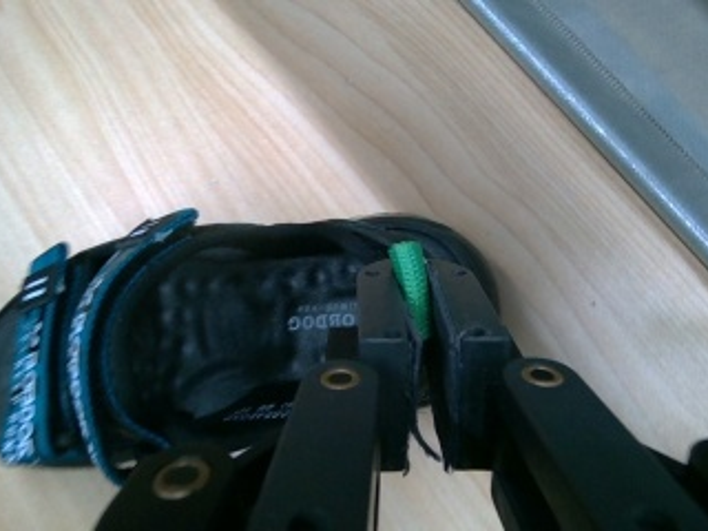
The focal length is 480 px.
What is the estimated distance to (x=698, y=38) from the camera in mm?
204

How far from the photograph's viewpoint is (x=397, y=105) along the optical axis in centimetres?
21.2

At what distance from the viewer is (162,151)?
0.712ft

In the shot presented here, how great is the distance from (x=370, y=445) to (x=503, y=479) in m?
0.027

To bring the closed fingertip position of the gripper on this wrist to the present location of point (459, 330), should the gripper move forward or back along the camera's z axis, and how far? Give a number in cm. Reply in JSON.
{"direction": "back", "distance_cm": 3.5}

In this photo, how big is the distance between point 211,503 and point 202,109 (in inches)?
7.87

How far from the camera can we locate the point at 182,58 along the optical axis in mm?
224

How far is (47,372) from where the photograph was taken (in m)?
0.132

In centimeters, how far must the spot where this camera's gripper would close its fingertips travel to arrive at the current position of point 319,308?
5.6

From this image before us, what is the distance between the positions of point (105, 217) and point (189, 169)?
4.2 cm

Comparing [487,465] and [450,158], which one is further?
[450,158]

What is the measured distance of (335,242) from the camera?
0.161 metres

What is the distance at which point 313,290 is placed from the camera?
16.3 cm

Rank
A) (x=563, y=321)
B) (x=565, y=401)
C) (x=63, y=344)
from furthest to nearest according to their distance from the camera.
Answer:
(x=563, y=321), (x=63, y=344), (x=565, y=401)

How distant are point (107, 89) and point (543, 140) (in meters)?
0.198

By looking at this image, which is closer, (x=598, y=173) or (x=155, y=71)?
(x=598, y=173)

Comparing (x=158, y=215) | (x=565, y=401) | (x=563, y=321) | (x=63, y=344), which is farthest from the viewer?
(x=158, y=215)

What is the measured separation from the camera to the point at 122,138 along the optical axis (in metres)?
0.220

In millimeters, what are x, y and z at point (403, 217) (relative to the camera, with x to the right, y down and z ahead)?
(18, -17, 172)

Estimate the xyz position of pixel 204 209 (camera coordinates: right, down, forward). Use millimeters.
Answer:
(-64, -24, 211)

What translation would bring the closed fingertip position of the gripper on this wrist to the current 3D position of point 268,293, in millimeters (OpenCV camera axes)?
(-41, 3, 51)

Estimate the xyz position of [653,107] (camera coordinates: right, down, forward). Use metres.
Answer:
(0.129, -0.068, 0.201)

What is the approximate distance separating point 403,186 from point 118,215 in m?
0.125

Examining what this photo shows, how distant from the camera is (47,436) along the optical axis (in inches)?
4.85

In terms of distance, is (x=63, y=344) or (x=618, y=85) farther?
(x=618, y=85)

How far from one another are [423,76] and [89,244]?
164mm

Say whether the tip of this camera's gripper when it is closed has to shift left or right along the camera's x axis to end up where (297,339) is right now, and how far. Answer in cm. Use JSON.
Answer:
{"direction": "left", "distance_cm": 3.1}
